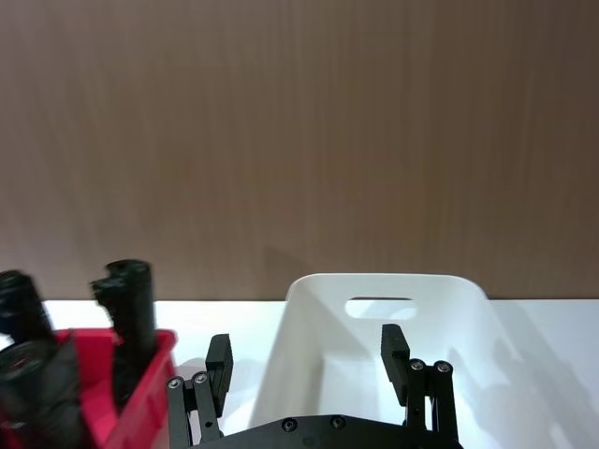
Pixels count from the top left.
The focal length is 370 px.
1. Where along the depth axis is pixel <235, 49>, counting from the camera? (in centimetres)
approximately 44.1 centimetres
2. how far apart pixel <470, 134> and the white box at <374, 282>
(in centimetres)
approximately 22.1 centimetres
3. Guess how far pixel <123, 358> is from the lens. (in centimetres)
approximately 37.1 centimetres
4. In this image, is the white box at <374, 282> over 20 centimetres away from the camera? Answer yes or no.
yes
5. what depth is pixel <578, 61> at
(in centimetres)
approximately 40.9 centimetres
